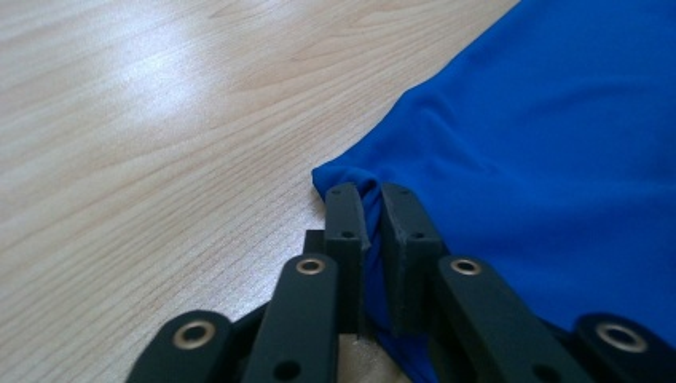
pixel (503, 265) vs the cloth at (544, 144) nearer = pixel (503, 265)
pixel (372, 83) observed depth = 158 mm
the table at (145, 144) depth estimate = 134 mm
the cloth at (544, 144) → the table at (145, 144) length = 153 mm
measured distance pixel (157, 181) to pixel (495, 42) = 168 mm
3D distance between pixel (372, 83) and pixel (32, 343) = 149 mm
